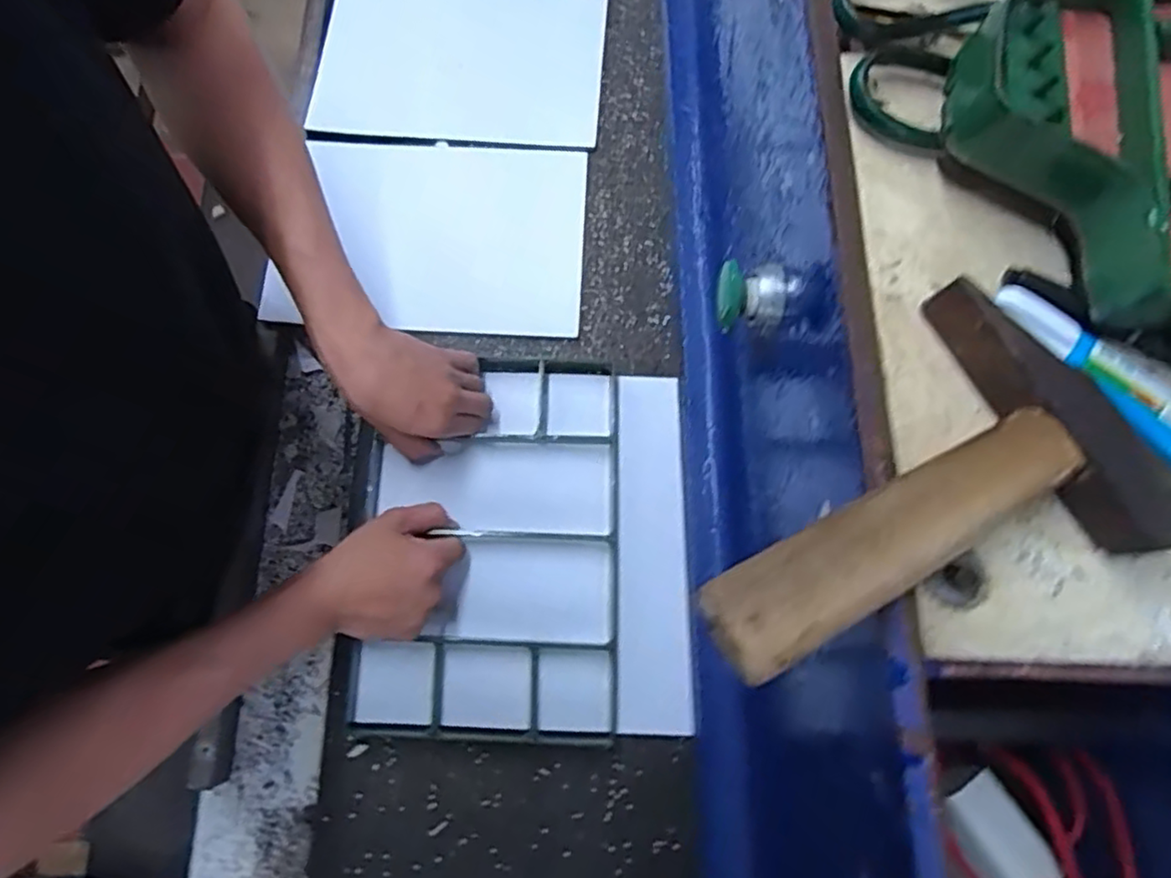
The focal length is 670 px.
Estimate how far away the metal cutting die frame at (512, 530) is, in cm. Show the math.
Endpoints: (490, 372), (490, 736)
Actual size ≈ 30.4 cm
Size in pixels = 736 - 372 = 364 px
Depth = focal length * actual size / size in pixels = 670 * 30.4 / 364 = 56.0 cm
